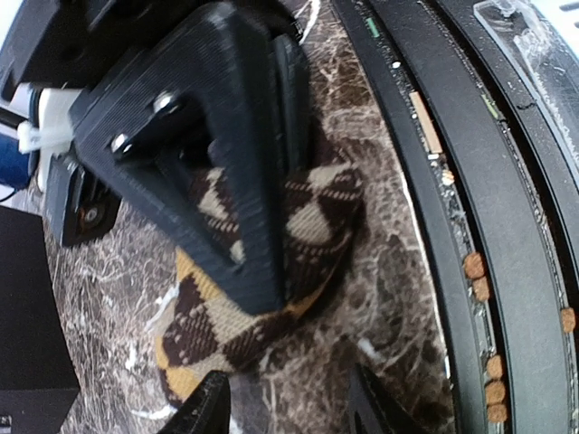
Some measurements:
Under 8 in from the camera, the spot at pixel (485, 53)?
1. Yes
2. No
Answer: 1
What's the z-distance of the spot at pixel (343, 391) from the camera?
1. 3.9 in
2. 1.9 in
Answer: 1
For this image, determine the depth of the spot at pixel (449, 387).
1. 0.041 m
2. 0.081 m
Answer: 2
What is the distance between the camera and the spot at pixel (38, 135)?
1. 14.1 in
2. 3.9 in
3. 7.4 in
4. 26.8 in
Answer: 2
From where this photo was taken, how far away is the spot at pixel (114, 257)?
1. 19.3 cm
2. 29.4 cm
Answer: 1
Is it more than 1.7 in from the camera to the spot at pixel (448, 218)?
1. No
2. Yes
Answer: 2
